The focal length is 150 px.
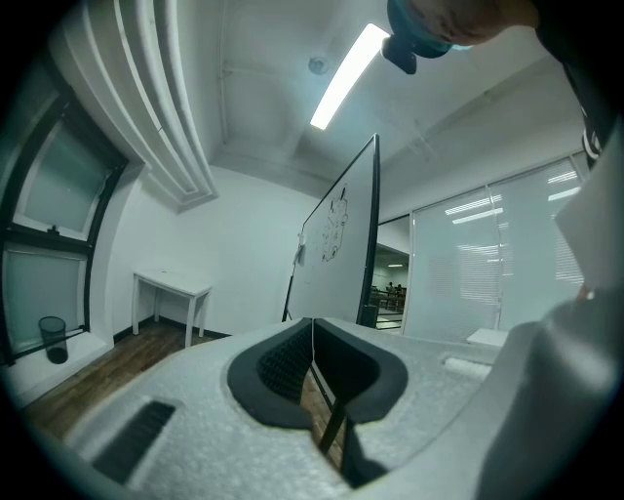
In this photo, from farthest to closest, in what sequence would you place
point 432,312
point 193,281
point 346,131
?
point 346,131
point 193,281
point 432,312

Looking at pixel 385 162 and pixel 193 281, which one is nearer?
pixel 193 281

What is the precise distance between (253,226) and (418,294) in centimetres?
248.3

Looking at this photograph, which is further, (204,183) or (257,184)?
(257,184)

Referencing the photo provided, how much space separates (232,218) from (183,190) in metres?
0.863

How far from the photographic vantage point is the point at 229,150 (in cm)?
214.8

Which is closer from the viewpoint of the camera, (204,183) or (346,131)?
(204,183)

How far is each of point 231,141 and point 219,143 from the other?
0.800 feet

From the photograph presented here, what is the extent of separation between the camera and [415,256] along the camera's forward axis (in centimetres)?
180.7

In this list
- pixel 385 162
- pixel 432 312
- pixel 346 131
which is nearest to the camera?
pixel 432 312

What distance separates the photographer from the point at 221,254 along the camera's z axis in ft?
6.236

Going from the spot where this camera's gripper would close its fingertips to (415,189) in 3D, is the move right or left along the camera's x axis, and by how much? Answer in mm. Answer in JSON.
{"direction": "right", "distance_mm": 1679}

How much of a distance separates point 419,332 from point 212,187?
3325 millimetres

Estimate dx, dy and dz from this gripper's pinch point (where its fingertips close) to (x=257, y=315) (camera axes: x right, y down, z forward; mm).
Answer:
(-800, 937, 1860)

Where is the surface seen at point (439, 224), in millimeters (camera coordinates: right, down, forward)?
(1675, -316, 1582)

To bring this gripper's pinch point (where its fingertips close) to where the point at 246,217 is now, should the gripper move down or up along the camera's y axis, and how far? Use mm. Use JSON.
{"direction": "up", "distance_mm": 516}

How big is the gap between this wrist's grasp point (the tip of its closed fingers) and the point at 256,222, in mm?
2232

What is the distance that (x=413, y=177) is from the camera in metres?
2.076

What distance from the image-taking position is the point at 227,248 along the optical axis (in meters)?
1.939

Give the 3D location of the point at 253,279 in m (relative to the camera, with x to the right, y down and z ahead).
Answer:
(-0.850, 0.456, 2.010)

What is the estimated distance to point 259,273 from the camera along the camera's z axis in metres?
2.054

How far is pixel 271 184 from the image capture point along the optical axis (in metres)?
2.282

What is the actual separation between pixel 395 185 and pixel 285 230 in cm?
219.6

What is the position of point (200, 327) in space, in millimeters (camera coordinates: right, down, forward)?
(-1595, 1137, 1657)

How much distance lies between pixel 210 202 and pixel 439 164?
3.526m

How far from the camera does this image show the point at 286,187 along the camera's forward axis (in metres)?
2.396

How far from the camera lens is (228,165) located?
2110 millimetres
